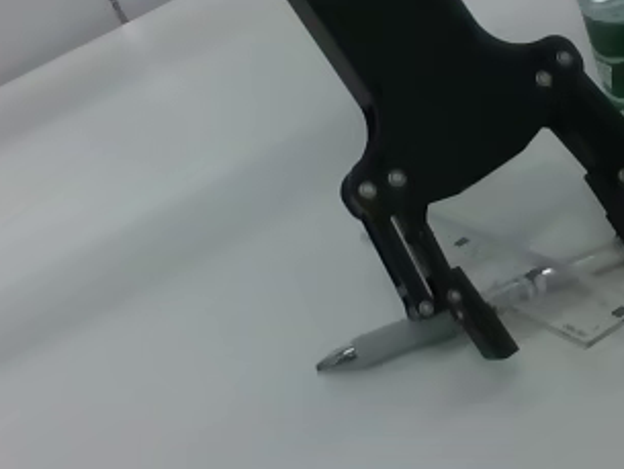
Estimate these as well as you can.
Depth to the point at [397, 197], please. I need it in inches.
about 14.9 inches
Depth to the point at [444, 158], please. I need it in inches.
about 14.8 inches
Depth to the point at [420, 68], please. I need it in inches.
about 14.7 inches
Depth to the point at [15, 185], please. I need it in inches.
about 27.8 inches
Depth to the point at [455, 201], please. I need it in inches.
about 20.6 inches
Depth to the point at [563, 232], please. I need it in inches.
about 18.7 inches
